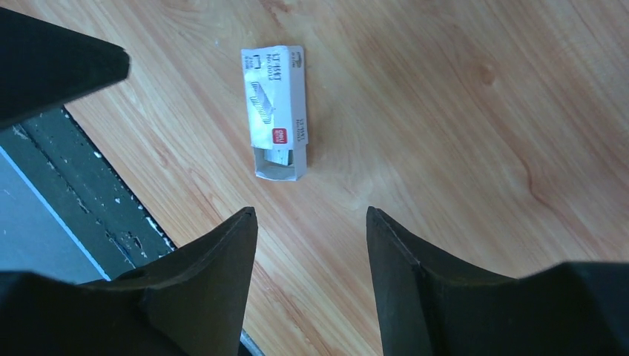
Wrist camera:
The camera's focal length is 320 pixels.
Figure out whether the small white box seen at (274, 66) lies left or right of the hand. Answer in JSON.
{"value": "left"}

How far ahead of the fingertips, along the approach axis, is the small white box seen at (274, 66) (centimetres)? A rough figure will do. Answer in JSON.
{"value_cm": 7}

